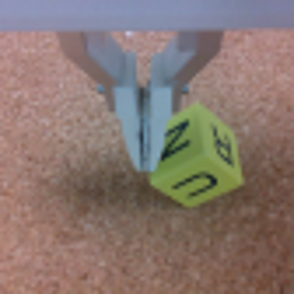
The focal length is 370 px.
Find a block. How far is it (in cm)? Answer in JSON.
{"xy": [201, 162], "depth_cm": 17.2}
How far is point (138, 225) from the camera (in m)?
0.199
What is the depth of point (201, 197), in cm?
19.6
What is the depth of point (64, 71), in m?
0.276
